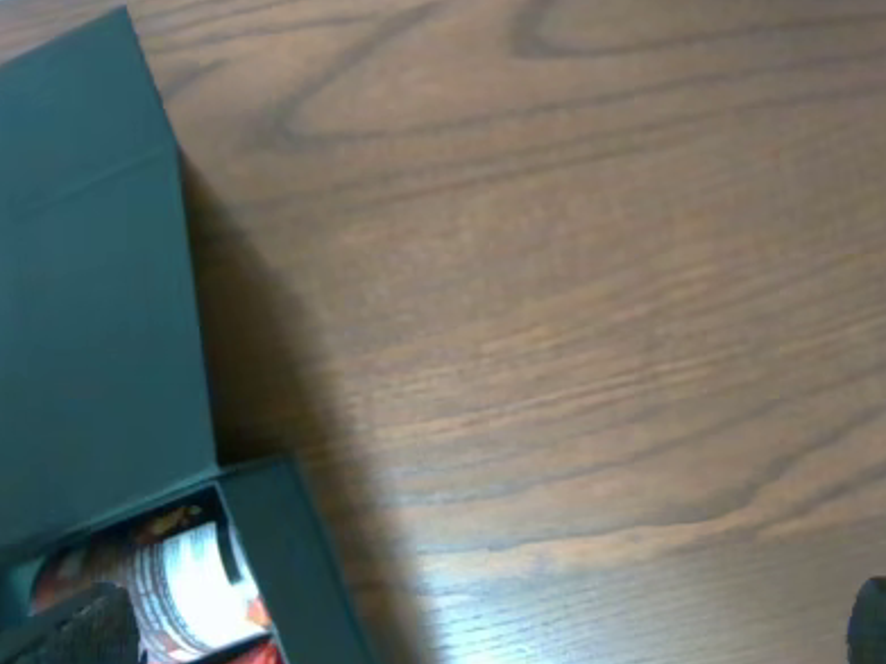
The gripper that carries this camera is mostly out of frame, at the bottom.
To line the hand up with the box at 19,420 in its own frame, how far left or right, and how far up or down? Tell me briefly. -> Go 8.1in to the left and 3.3in down.
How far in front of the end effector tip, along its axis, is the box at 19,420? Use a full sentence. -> Along where the gripper points, the separation between its tips and the box at 19,420 is 8.2in.
